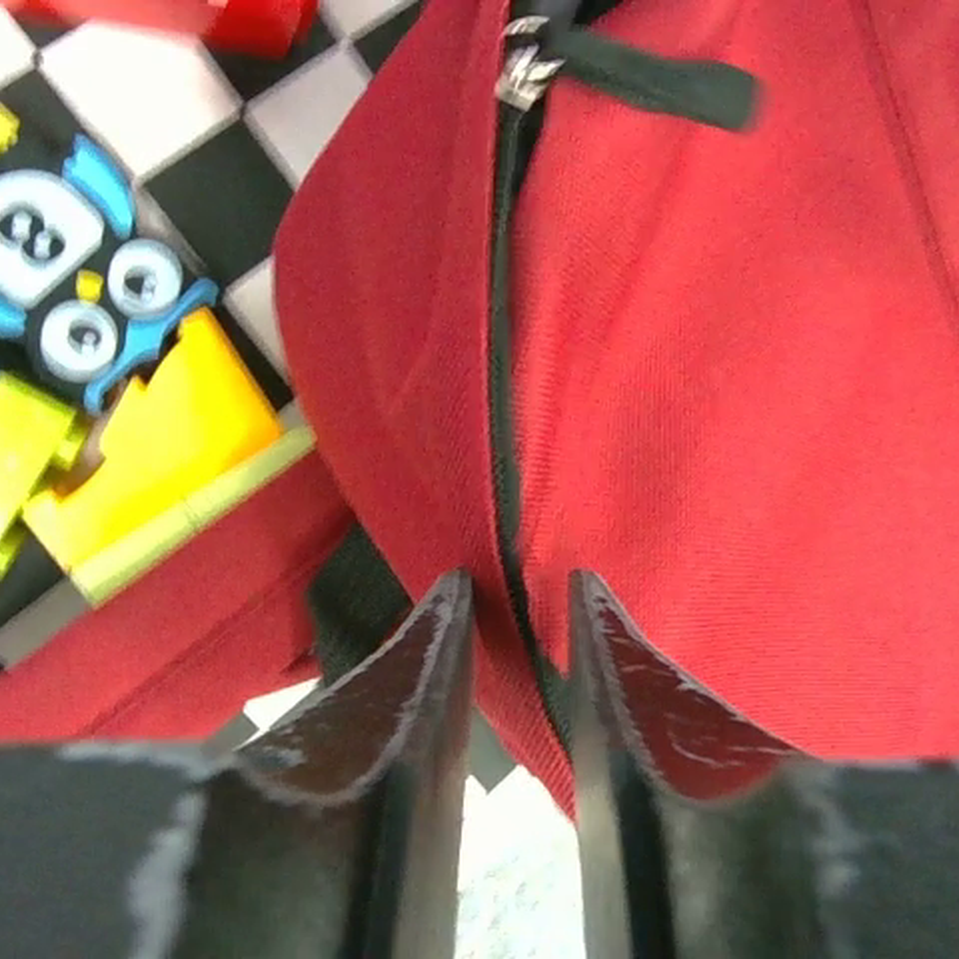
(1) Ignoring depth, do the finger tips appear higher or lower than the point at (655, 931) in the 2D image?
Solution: higher
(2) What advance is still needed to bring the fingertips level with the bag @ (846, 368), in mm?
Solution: 109 mm
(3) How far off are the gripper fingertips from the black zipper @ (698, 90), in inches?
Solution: 5.5 in
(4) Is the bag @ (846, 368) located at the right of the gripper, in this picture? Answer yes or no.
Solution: yes
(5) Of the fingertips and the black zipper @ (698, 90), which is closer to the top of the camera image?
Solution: the black zipper @ (698, 90)
